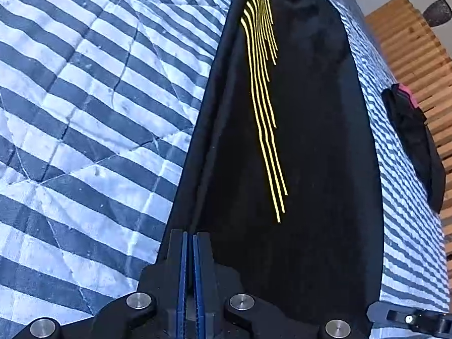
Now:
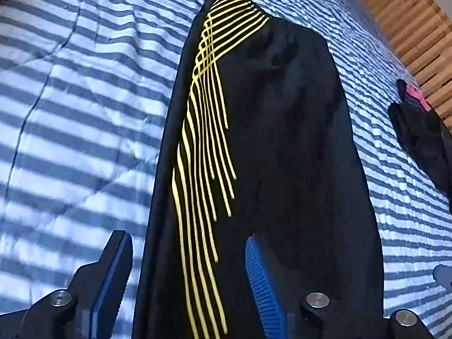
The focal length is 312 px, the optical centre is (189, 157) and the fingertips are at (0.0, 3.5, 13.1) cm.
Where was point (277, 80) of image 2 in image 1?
[303, 21]
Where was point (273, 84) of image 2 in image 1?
[300, 22]
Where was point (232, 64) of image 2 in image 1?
out of view
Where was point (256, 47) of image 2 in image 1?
out of view
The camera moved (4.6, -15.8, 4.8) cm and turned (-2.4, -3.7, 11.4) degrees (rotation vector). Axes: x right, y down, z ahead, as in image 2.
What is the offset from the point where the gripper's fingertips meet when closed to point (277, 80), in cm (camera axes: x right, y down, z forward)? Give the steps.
Match in image 1: (303, 21)
Lens distortion: too large to triangulate
Depth ≈ 32.3 cm
Right of the camera ≈ 9.6 cm
Down from the camera ≈ -8.4 cm
Offset = (right, down, depth) - fingertips = (9.6, -8.4, 32.3) - (0.0, 3.5, 13.1) = (9.6, -11.9, 19.2) cm
Between the fingers? no
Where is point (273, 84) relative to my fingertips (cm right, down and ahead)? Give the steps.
Match in image 1: (300, 22)
Lens distortion: too large to triangulate
Depth ≈ 31.7 cm
Right of the camera ≈ 8.9 cm
Down from the camera ≈ -7.7 cm
Offset = (right, down, depth) - fingertips = (8.9, -7.7, 31.7) - (0.0, 3.5, 13.1) = (8.9, -11.2, 18.6) cm
Between the fingers? no
